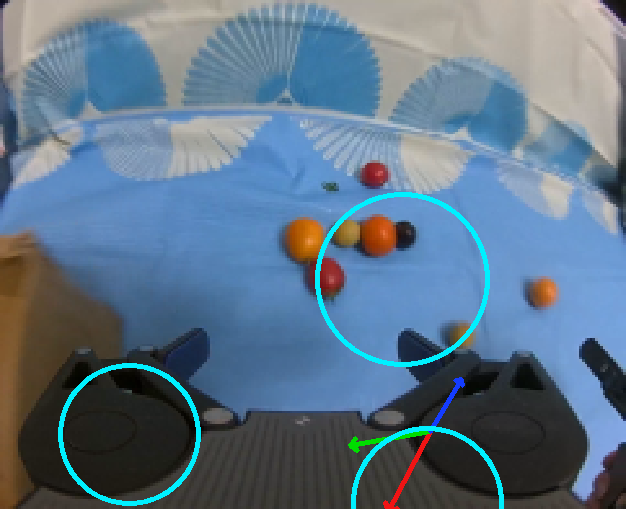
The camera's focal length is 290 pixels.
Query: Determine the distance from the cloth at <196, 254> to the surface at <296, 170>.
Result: 15 cm
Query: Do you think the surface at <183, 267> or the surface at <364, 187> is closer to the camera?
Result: the surface at <183, 267>
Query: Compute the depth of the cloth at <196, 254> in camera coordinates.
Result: 26 cm
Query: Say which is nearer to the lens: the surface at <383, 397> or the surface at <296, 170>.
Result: the surface at <383, 397>
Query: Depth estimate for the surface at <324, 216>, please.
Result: 30 cm
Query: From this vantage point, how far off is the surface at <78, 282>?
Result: 23 cm
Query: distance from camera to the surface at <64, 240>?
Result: 25 cm
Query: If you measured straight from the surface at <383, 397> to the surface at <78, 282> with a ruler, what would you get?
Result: 31 cm
